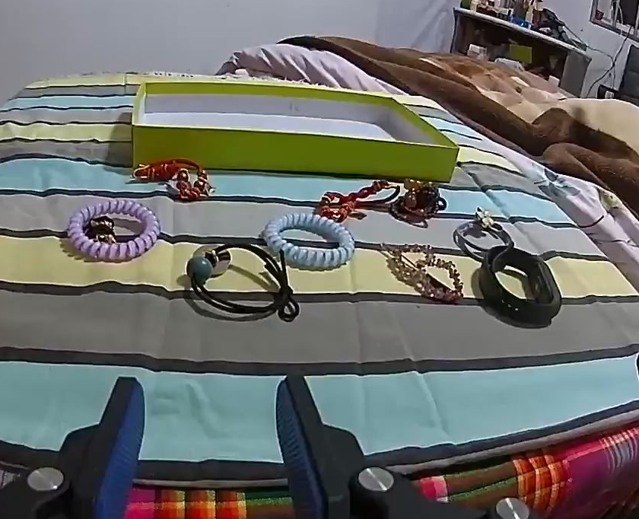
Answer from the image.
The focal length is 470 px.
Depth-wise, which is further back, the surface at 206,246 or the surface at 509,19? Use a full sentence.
Ranking the surface at 206,246 and the surface at 509,19 by depth, the farther comes out as the surface at 509,19.
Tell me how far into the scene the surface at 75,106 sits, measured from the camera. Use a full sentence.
The distance between the lens and the surface at 75,106 is 43.3cm.
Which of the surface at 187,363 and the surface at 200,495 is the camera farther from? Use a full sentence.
Given the surface at 187,363 and the surface at 200,495, the farther one from the lens is the surface at 187,363.
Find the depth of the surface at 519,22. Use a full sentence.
In this image, the depth of the surface at 519,22 is roughly 227.2cm.
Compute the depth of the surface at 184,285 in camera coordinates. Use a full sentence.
From the lens, the surface at 184,285 is about 22.9cm away.
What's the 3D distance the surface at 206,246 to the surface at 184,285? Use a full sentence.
Going straight from the surface at 206,246 to the surface at 184,285 covers 3.9cm.
